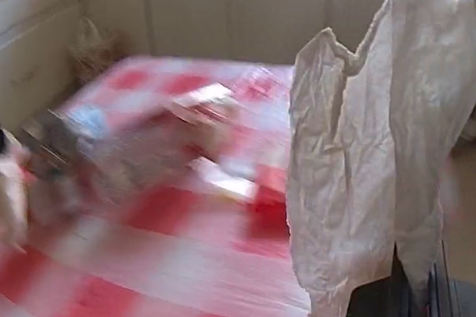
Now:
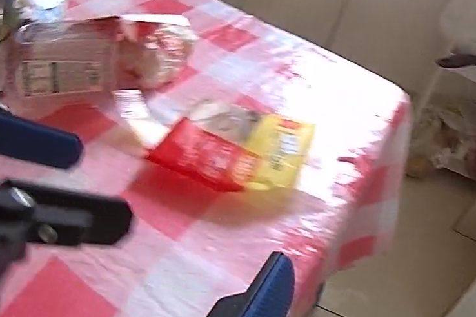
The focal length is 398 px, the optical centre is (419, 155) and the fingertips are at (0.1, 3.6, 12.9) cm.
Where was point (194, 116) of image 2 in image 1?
[270, 162]
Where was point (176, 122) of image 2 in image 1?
[257, 172]
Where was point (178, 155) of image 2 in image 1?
[280, 196]
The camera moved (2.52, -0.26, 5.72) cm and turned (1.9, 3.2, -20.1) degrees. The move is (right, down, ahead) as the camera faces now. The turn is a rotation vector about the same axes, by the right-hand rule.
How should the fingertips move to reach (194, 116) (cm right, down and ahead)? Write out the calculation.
Same point in image 1: (270, 162)
Lens distortion: too large to triangulate
Estimated depth ≈ 26.3 cm
Right of the camera ≈ -16.9 cm
Down from the camera ≈ -2.9 cm
From the fingertips = (right, down, depth) - fingertips = (-16.9, -2.9, 26.3) - (0.1, 3.6, 12.9) = (-17.0, -6.5, 13.4) cm
Is that point where the fingertips would close? no
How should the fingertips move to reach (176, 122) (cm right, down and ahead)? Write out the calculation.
Same point in image 1: (257, 172)
Lens distortion: too large to triangulate
Estimated depth ≈ 24.6 cm
Right of the camera ≈ -17.4 cm
Down from the camera ≈ -2.4 cm
From the fingertips = (right, down, depth) - fingertips = (-17.4, -2.4, 24.6) - (0.1, 3.6, 12.9) = (-17.5, -6.0, 11.7) cm
Is that point where the fingertips would close? no
